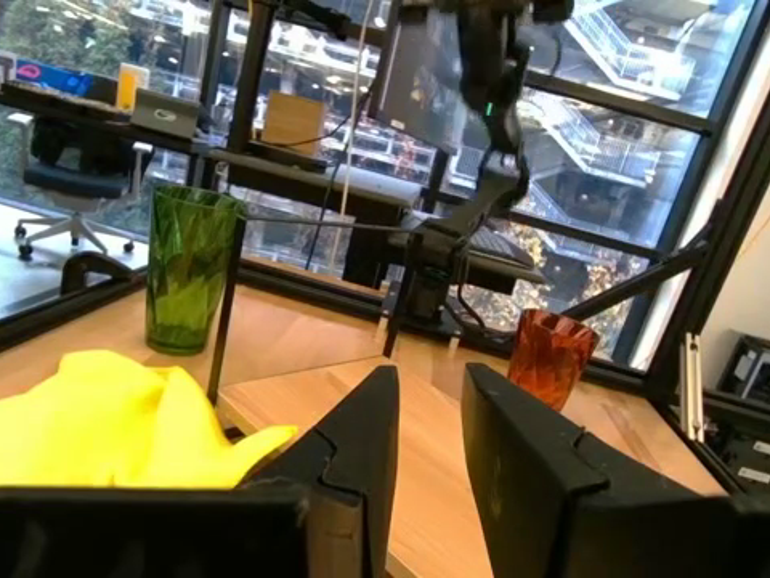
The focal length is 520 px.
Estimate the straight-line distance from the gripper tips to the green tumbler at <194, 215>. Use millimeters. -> Distance from the claw tips to the green tumbler at <194, 215> is estimated at 402 millimeters.
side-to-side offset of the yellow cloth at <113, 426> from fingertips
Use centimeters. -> The off-center distance of the yellow cloth at <113, 426> from the gripper centerline is 18.0 centimeters left.
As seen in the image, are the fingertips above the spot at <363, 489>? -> Yes.
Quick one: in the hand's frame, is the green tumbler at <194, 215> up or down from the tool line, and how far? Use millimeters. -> The TCP, moving up or down in the gripper's frame to center on the green tumbler at <194, 215>, needs to go 37 millimeters down.
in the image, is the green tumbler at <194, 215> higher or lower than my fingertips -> In the image, the green tumbler at <194, 215> appears higher than the fingertips.
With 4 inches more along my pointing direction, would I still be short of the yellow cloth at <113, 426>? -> yes
